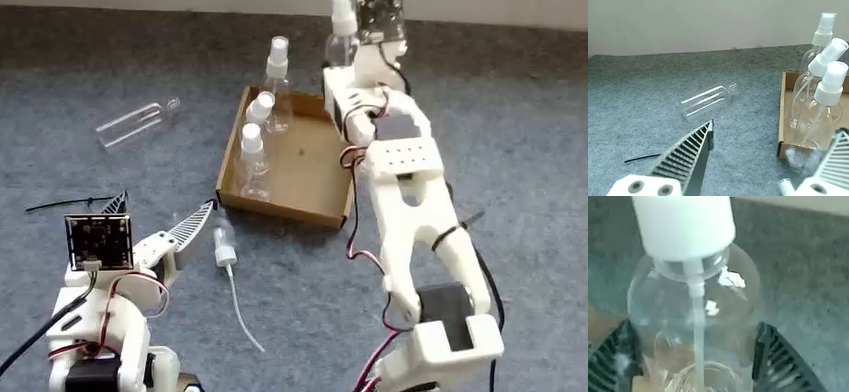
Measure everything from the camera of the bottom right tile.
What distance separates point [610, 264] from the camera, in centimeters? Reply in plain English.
It's about 29.5 centimetres away.
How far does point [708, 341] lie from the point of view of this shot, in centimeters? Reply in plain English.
That's 11.2 centimetres.
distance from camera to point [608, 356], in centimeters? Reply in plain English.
10.3 centimetres.
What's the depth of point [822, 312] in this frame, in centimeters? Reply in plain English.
Roughly 28.1 centimetres from the viewpoint.
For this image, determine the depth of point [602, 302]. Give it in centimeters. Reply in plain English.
Maybe 27.7 centimetres.
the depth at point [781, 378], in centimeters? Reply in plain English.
The depth is 10.1 centimetres.
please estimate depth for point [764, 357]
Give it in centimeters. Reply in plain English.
11.0 centimetres, roughly.
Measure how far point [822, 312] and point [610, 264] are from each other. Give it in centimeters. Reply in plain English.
The distance is about 17.1 centimetres.
